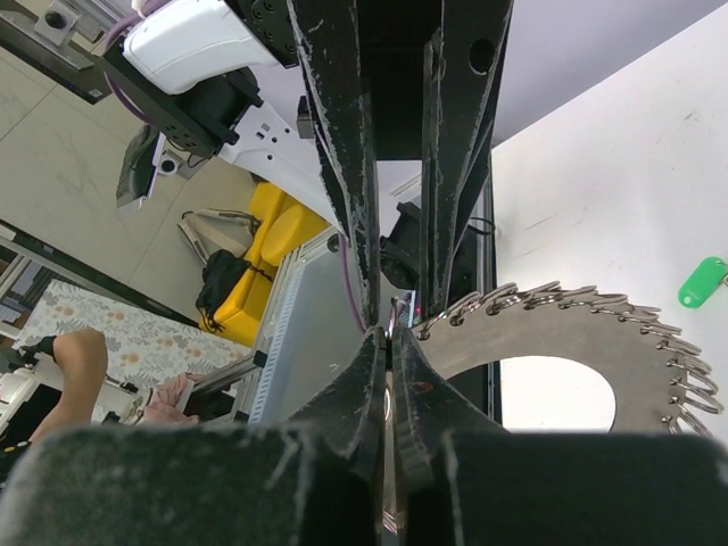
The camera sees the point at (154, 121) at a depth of 465mm.
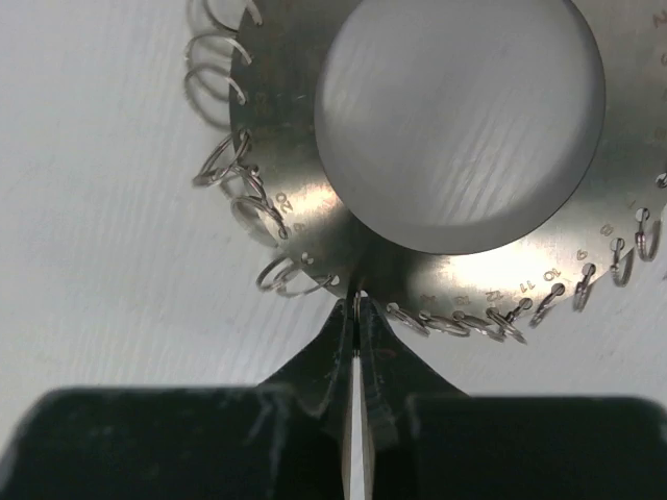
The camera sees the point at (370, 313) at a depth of 126mm.
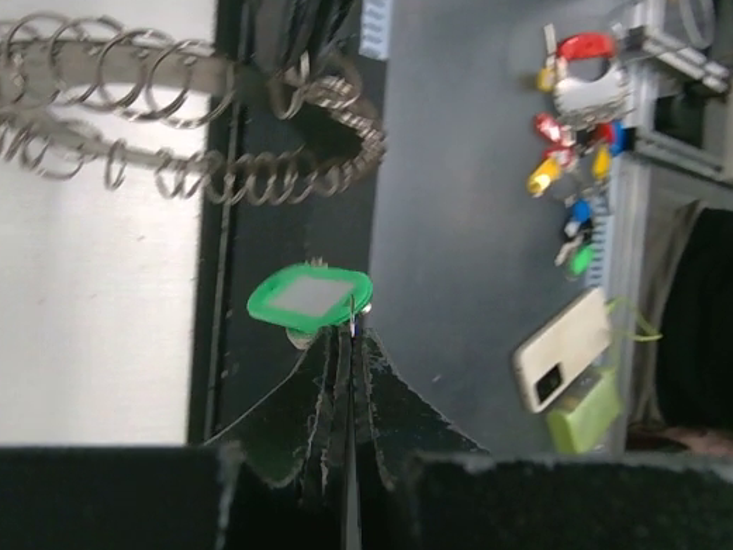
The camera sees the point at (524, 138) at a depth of 653mm.
